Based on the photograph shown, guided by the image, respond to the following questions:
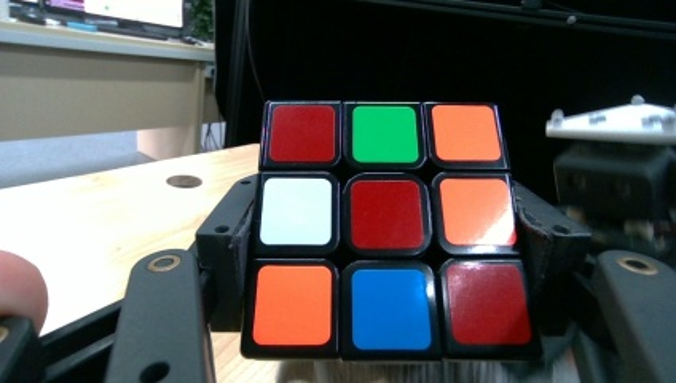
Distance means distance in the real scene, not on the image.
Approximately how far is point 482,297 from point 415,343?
0.058ft

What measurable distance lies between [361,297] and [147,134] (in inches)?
88.36

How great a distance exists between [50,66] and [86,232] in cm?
132.6

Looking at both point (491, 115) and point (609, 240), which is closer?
point (491, 115)

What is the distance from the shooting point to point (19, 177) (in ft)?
5.232

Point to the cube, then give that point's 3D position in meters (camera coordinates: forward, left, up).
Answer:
(386, 232), at (0.080, -0.011, -0.009)

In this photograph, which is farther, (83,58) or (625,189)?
(83,58)

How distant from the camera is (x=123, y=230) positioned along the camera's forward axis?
1.197 ft

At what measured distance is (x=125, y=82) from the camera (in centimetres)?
151.0

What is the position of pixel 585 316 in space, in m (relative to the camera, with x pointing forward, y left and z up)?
(0.065, -0.047, -0.024)

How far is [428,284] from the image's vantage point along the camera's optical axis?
0.246 feet

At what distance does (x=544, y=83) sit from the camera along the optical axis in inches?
41.57

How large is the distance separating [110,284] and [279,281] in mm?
287

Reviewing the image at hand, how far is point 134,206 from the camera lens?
41.2 centimetres

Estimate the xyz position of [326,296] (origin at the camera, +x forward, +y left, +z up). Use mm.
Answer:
(74, 3, -22)

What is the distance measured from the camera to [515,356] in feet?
0.229

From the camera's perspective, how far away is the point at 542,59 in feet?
3.418

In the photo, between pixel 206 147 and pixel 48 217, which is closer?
pixel 48 217
